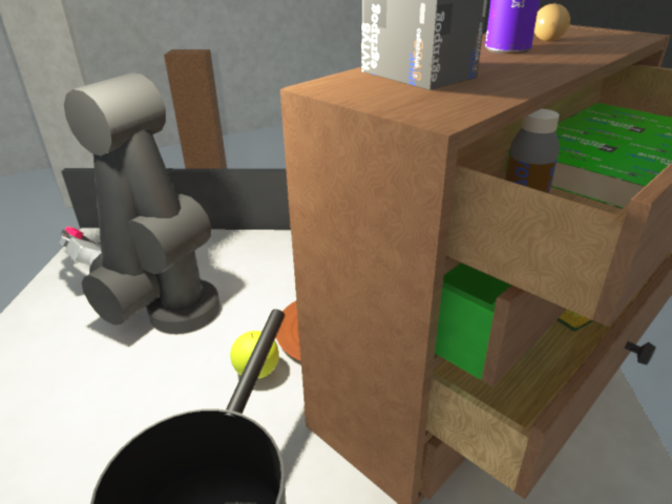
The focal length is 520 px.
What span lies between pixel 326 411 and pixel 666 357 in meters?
1.725

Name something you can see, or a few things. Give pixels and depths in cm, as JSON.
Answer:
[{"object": "book", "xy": [611, 152], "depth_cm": 56.0}, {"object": "bottle", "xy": [534, 151], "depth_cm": 46.3}, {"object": "ball", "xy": [551, 22], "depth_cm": 63.0}]

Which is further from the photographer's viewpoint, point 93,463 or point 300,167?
point 93,463

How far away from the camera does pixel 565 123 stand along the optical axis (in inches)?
25.33

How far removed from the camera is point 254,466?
2.171 ft

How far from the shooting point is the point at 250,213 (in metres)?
1.219

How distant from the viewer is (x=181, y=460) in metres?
0.659

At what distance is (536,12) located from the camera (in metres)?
0.579

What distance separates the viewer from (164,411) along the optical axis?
0.774 metres

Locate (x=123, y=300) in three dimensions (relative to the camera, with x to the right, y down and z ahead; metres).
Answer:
(-0.348, 0.080, 0.844)

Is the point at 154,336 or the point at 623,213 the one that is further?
the point at 154,336

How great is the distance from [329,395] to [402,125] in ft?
1.267

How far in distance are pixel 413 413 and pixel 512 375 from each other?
17.1cm

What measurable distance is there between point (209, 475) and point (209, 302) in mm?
334

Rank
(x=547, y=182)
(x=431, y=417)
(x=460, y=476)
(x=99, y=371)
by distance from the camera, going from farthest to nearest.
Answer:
(x=99, y=371), (x=460, y=476), (x=431, y=417), (x=547, y=182)

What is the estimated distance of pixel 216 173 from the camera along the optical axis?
116.8cm

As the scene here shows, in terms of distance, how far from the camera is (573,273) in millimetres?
374

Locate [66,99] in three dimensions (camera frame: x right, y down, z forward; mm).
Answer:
(-394, -223, 755)
